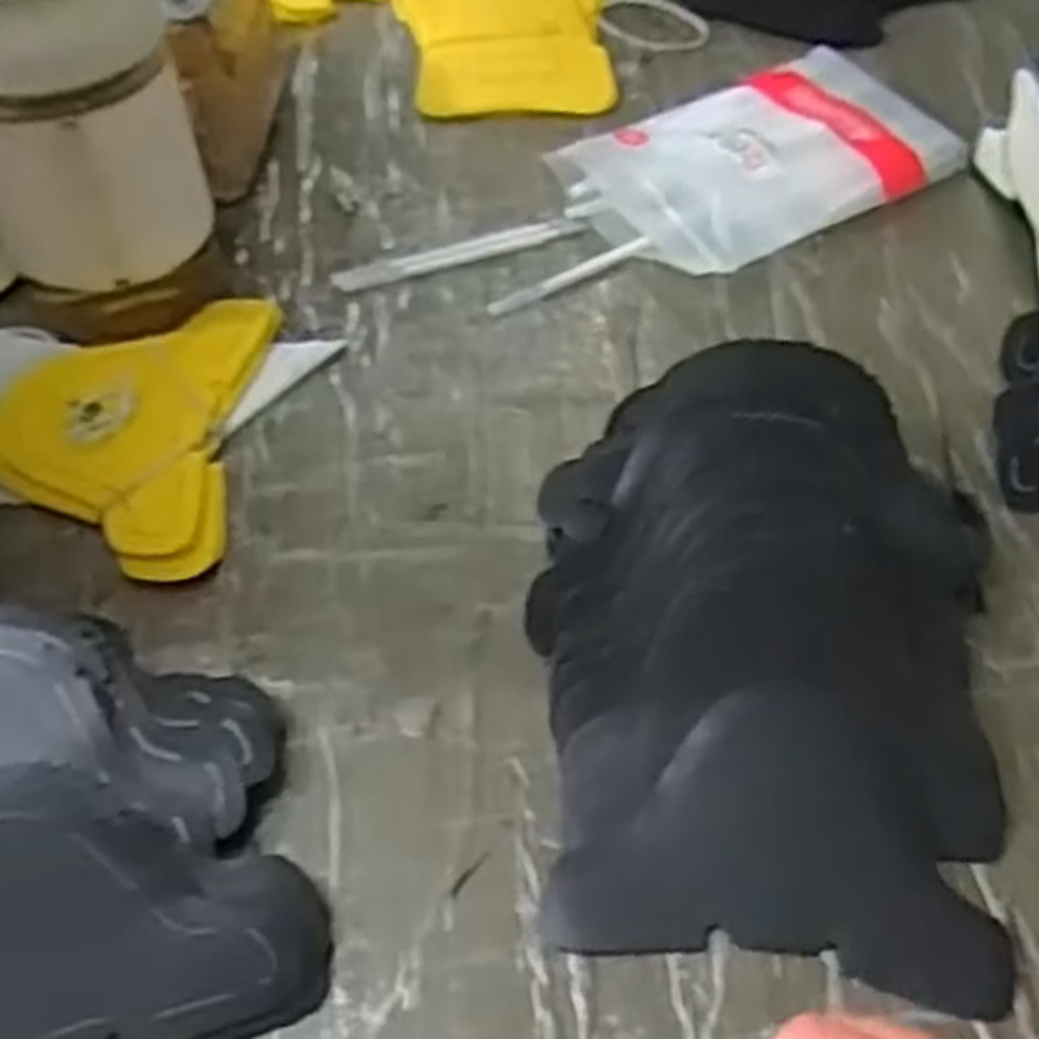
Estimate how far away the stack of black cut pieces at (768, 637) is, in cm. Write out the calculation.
Edges: (768, 340), (768, 952)
Actual span ≈ 19.9 cm
Span in the image = 952 - 340 = 612 px
Focal length ≈ 1280 px
Distance = focal length * actual span / span in the image = 1280 * 19.9 / 612 = 41.6 cm
